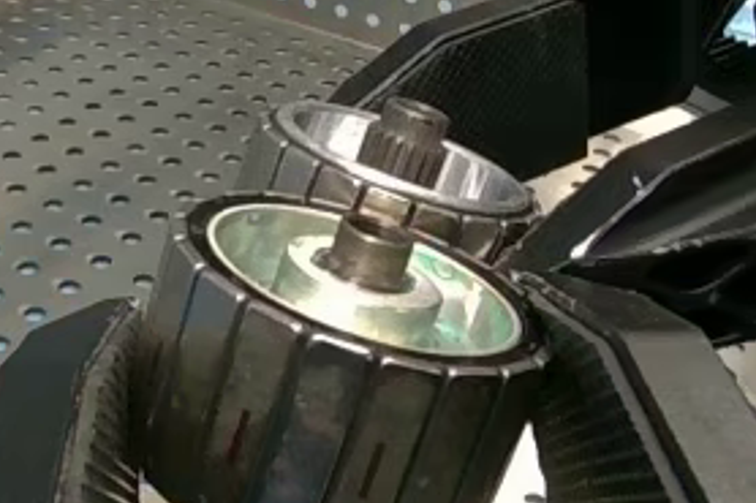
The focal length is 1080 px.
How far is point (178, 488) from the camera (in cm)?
9.0
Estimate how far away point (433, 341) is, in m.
0.09
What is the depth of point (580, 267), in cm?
10.4
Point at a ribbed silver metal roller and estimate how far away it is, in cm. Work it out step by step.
Position in the image: (335, 401)
Opposite edges: (147, 329), (511, 451)
Size in pixels = √((511 − 147)² + (451 − 329)²) = 384 px
Real size ≈ 3.1 cm
Depth = focal length × real size ÷ size in pixels = 1080 × 3.1 ÷ 384 = 8.7 cm
